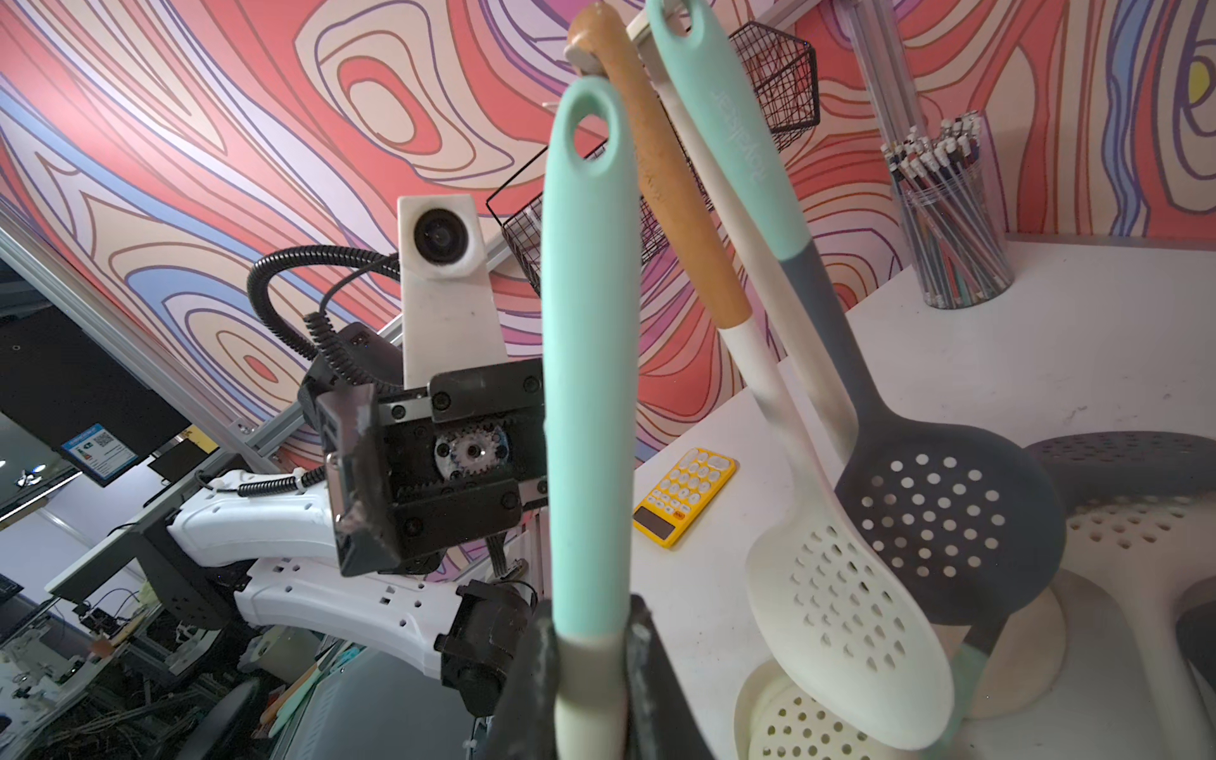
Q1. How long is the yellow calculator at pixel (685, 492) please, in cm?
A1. About 13.7 cm

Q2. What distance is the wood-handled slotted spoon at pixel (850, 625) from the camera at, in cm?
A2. About 24.0 cm

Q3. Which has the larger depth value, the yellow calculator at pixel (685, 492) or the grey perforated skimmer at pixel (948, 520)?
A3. The yellow calculator

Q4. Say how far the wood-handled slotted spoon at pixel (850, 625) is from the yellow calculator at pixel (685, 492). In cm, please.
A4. About 30.7 cm

